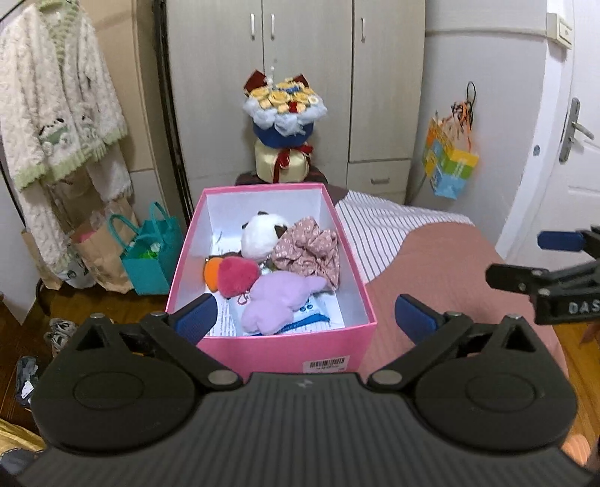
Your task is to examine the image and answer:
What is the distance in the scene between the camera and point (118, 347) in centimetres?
6.5

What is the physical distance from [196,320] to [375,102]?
1.188m

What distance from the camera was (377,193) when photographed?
136.9cm

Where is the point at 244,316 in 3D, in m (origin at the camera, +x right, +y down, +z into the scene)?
(-0.070, 0.102, 0.321)

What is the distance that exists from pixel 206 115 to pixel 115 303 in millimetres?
1021

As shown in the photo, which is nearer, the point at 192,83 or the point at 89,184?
the point at 192,83

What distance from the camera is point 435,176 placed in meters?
0.928

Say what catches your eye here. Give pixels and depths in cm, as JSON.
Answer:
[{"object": "white plush", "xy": [262, 230], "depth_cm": 39.5}, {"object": "bouquet", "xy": [283, 109], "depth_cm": 77.6}, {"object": "floral scrunchie", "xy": [307, 251], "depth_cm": 39.8}, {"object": "pink box", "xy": [270, 341], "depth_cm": 23.4}, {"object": "wardrobe", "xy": [300, 56], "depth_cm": 91.3}, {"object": "magenta pompom", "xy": [236, 275], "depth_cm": 37.2}]

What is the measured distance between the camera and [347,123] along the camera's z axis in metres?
1.115

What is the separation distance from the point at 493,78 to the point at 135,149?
1445mm

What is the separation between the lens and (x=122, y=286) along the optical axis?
1.012 metres

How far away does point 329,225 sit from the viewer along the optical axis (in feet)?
1.400

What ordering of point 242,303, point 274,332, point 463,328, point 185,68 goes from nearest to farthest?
1. point 463,328
2. point 274,332
3. point 242,303
4. point 185,68

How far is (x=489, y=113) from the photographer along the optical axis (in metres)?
0.724

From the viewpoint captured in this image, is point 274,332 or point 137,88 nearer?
point 274,332

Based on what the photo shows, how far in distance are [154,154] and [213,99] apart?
1.327ft

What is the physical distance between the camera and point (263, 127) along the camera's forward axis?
789 mm

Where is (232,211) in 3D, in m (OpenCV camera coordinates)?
(-0.123, -0.034, 0.478)
